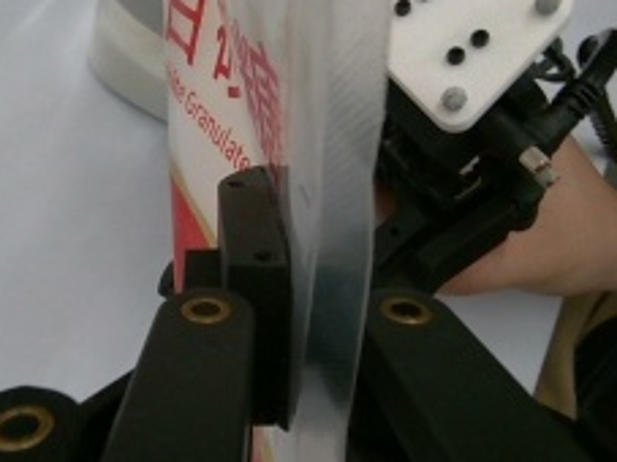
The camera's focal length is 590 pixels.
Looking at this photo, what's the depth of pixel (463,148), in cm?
It's about 17.0 cm away.
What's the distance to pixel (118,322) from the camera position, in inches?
Roughly 9.8 in.
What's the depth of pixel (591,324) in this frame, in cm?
37.4 cm, roughly.
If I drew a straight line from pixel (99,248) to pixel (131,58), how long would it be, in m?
Looks like 0.085 m.
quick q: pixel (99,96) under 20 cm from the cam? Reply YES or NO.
NO.
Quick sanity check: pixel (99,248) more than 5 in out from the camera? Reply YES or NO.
YES.
